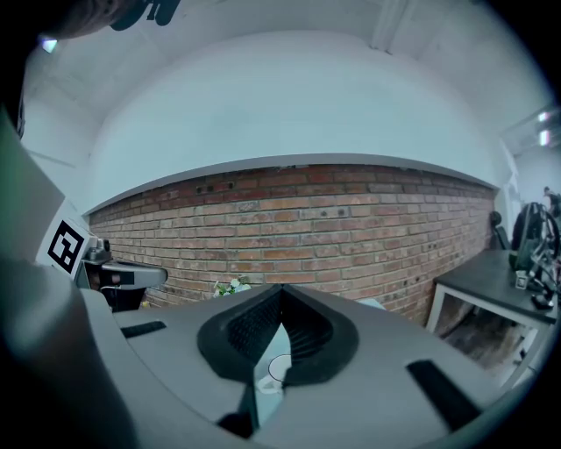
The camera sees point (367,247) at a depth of 56.3 cm.
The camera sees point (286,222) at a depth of 60.0 cm.
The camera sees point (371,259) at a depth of 55.8 cm.
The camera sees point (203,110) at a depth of 53.0 cm.
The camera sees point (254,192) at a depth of 62.0 cm.
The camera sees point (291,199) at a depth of 60.5 cm.
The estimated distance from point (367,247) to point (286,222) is 41.4 cm.
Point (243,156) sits 49.0 cm from the camera.
